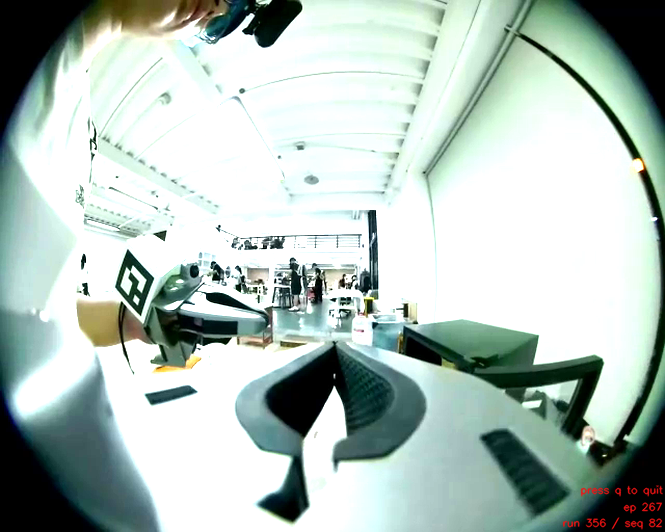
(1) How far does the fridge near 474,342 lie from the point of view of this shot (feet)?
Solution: 1.2 feet
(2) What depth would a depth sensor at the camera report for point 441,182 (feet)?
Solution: 4.5 feet
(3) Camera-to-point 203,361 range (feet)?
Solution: 3.6 feet
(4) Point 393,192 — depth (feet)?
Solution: 8.0 feet
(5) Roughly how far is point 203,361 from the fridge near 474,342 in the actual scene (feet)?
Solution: 6.4 feet
